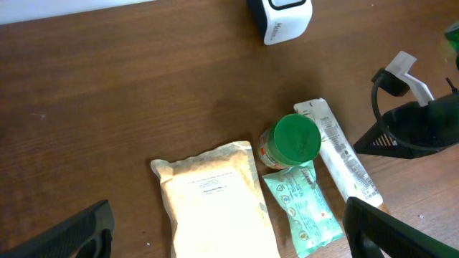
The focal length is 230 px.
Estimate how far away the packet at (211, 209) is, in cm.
32.5
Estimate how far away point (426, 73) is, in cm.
47.4
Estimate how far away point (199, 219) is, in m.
0.314
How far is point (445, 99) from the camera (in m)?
0.275
